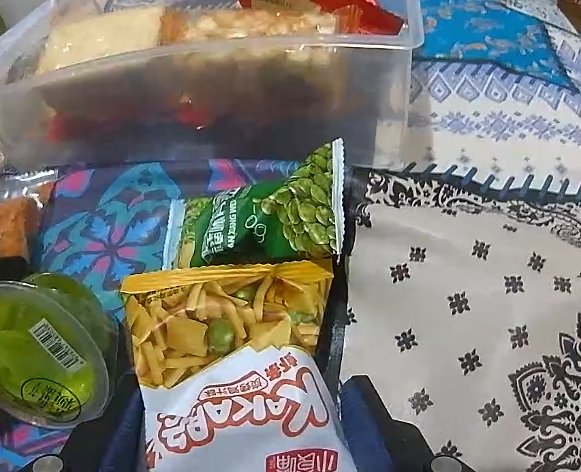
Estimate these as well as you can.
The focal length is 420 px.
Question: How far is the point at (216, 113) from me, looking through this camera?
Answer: 0.184 meters

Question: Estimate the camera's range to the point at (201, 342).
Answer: 0.110 meters

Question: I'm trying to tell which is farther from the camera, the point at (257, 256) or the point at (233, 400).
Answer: the point at (257, 256)

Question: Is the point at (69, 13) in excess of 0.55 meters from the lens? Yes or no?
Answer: no

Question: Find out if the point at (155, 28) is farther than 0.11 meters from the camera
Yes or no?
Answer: yes

